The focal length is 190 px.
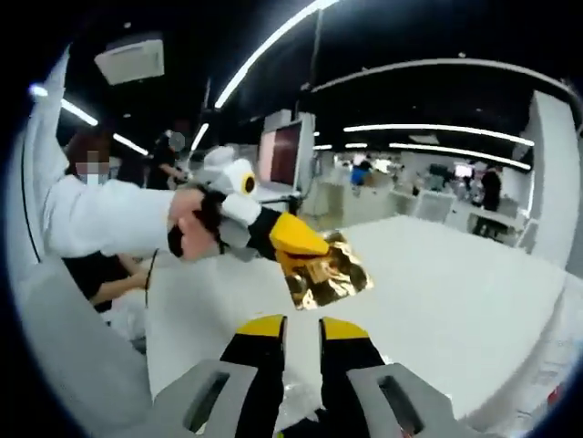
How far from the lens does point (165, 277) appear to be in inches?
13.11

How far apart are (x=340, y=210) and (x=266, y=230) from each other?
125.69 inches

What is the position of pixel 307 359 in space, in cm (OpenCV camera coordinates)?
(0.5, 16.2, 19.8)

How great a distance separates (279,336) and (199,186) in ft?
0.614

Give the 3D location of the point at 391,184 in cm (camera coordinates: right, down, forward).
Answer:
(134.4, -65.2, 269.0)

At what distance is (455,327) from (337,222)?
3.171 meters

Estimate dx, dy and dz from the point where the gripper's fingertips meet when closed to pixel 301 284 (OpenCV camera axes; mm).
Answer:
(-13, -10, 21)

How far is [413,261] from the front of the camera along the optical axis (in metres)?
0.457

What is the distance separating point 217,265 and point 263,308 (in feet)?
0.627

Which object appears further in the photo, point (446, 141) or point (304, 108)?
point (304, 108)

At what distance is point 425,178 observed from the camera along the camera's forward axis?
3652mm

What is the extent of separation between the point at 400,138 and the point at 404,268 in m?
4.567

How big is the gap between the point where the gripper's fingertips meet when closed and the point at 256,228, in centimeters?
8.1

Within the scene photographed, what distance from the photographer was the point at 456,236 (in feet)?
2.189

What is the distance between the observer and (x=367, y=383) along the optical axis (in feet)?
0.149

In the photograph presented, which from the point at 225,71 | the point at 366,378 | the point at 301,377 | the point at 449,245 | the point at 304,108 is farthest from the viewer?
the point at 304,108

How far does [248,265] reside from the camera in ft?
1.385

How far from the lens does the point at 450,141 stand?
3047mm

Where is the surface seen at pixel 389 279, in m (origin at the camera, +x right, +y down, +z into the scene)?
(0.185, 0.113, 0.377)

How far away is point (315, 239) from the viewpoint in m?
0.160

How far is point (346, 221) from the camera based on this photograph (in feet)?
9.760

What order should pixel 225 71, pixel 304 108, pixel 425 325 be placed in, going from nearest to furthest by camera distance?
pixel 425 325 < pixel 225 71 < pixel 304 108

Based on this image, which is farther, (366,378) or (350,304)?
(350,304)

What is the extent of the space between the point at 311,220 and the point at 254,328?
3.389m

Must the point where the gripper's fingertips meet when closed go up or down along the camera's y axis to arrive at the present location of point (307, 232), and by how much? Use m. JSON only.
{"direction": "up", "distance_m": 0.051}

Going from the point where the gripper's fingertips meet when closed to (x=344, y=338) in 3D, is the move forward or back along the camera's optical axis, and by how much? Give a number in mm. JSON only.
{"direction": "back", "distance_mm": 50}

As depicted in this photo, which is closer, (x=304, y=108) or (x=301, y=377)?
(x=301, y=377)
